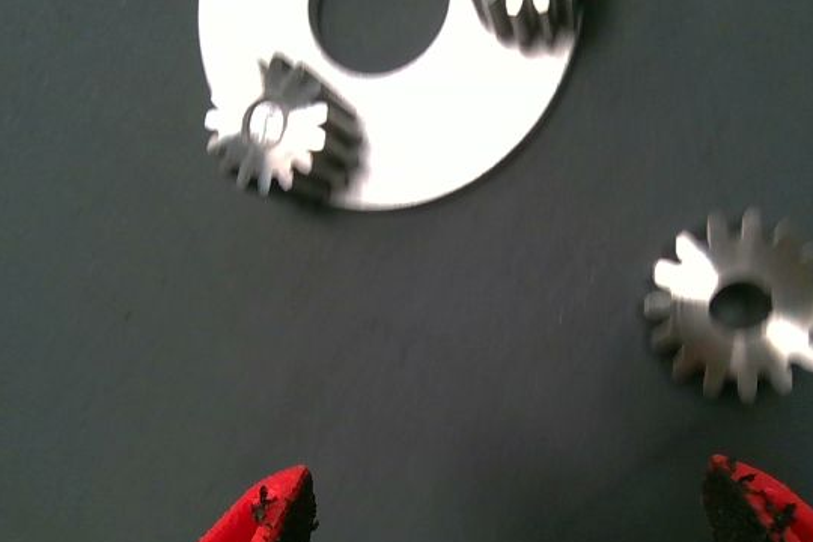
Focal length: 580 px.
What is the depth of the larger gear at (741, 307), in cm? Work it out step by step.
Physical size ≈ 5.4 cm
Opposite edges: (705, 381), (784, 224)
Size in the image = √((784 − 705)² + (381 − 224)²) = 176 px
Depth = focal length × physical size ÷ size in the image = 580 × 5.4 ÷ 176 = 17.8 cm
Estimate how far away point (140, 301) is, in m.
0.226
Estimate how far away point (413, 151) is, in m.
0.199
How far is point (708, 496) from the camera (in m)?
0.094
